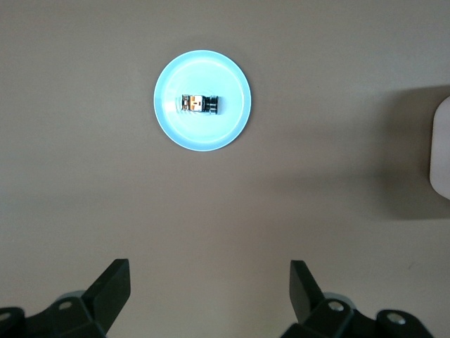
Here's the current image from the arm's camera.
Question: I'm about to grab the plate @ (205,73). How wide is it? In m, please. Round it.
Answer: Approx. 0.18 metres

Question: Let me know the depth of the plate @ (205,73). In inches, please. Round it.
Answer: Approx. 20 inches

